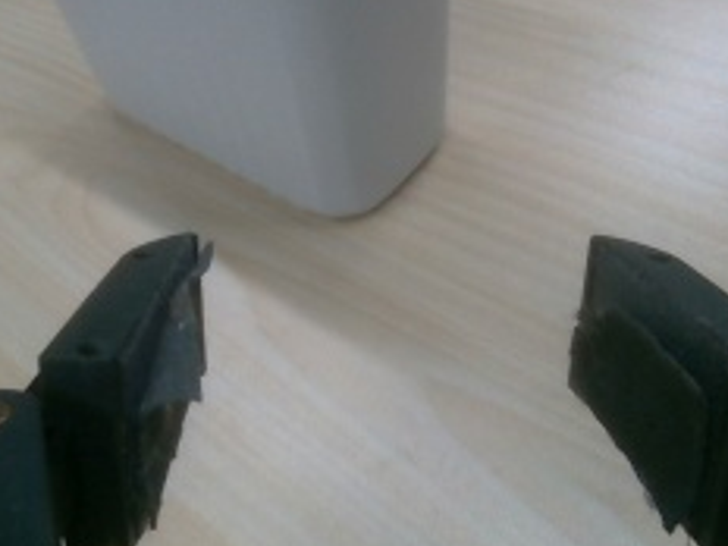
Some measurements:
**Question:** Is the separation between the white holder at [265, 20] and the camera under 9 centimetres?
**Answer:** No.

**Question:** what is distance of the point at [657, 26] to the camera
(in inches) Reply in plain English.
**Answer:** Looking through the camera, the point at [657, 26] is about 11.3 inches away.

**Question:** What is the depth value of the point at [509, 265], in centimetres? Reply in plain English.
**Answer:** The point at [509, 265] is at a depth of 22.3 centimetres.

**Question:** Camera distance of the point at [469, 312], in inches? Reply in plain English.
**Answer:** From the lens, the point at [469, 312] is about 8.4 inches away.

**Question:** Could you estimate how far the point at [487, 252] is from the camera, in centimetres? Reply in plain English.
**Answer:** The point at [487, 252] lies at roughly 22.7 centimetres from the camera.

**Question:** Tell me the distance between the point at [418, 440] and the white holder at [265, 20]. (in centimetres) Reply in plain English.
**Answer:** Straight-line distance, the point at [418, 440] to the white holder at [265, 20]: 12.1 centimetres.

